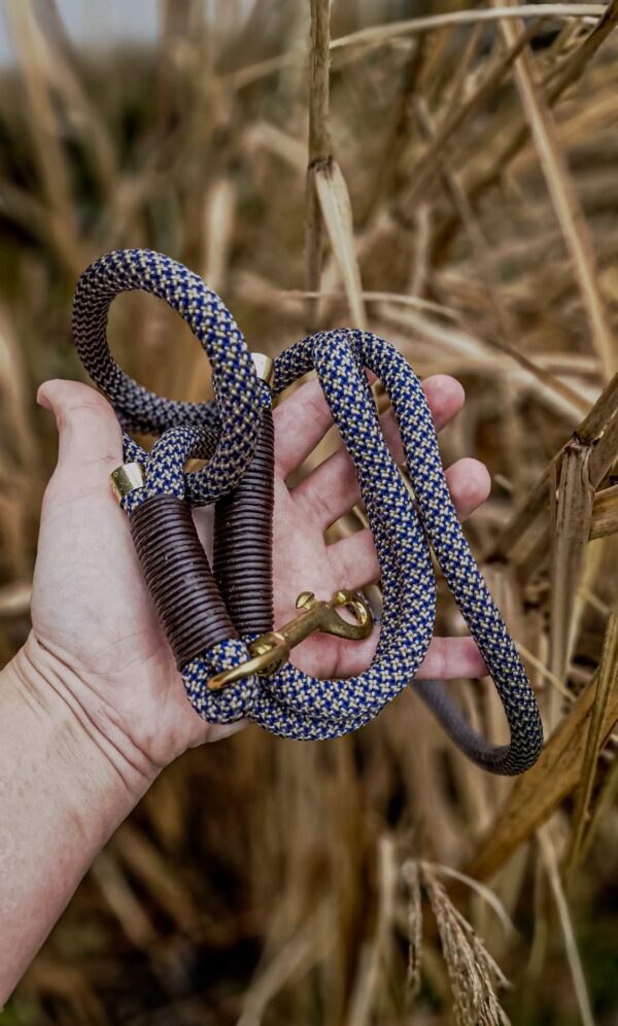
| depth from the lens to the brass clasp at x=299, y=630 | 42 centimetres. |
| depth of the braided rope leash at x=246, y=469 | 44 centimetres. |
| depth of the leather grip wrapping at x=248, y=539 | 44 centimetres. |
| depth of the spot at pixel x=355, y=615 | 46 centimetres. |
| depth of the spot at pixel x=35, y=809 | 45 centimetres. |
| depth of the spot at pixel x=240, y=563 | 44 centimetres. |
